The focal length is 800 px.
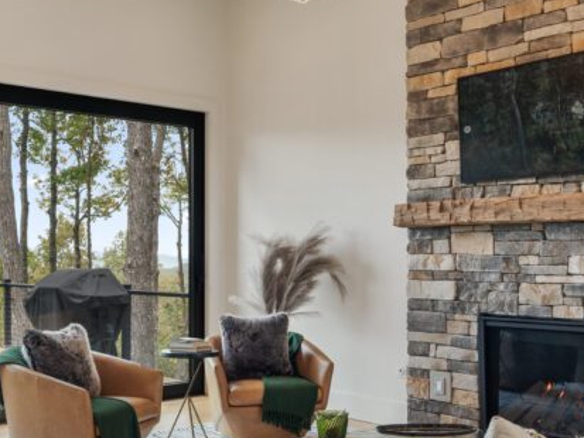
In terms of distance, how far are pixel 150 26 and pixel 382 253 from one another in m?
2.47

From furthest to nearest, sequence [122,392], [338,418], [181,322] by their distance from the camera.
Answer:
[181,322]
[122,392]
[338,418]

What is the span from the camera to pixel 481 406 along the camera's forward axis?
515 centimetres

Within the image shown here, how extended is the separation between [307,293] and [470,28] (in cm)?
207

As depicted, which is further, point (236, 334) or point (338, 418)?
point (236, 334)

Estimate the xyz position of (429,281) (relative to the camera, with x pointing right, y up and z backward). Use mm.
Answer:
(888, -422, -5446)

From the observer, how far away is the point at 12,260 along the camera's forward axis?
532 centimetres

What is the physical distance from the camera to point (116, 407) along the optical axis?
3944mm

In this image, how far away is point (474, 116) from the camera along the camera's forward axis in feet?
17.1

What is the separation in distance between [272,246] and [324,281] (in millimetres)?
465

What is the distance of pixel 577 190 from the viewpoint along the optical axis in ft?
16.0

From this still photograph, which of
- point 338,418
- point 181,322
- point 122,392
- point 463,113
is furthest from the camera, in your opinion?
point 181,322

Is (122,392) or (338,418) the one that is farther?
(122,392)

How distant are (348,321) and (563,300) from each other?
1.55 m

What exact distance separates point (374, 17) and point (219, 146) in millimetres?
1636

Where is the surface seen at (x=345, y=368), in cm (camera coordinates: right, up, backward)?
(37, -109, -587)

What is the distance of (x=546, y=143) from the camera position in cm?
493

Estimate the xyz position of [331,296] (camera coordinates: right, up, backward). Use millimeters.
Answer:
(274, -570, -5947)

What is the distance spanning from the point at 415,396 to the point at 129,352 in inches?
83.8

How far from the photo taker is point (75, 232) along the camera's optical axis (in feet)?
18.6

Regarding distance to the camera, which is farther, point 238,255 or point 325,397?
point 238,255

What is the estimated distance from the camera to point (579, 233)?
4.86 meters

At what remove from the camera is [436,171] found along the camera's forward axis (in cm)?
542
